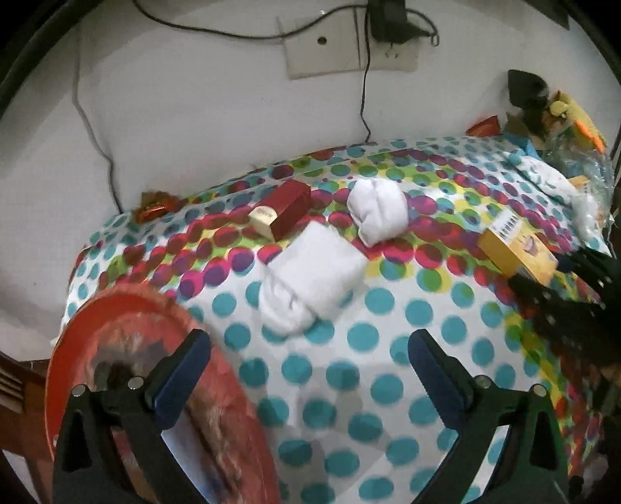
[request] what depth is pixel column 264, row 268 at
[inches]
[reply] The depth is 8.5 in.
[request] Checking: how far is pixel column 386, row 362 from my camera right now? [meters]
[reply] It's about 0.163 m away.
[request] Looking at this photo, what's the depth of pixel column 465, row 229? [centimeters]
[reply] Roughly 21.5 cm.
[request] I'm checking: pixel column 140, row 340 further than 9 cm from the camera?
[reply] Yep
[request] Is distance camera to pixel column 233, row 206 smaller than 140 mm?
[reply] Nope
